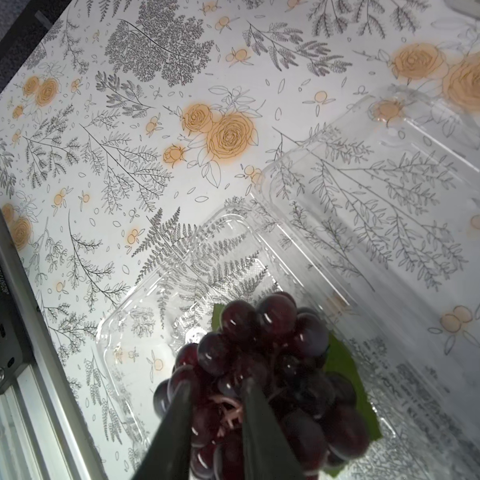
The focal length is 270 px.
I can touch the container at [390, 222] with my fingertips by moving 0.114 m to the right, 0.020 m up and 0.101 m forward.
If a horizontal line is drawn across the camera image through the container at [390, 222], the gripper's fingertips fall below it.
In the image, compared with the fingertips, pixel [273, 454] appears lower.
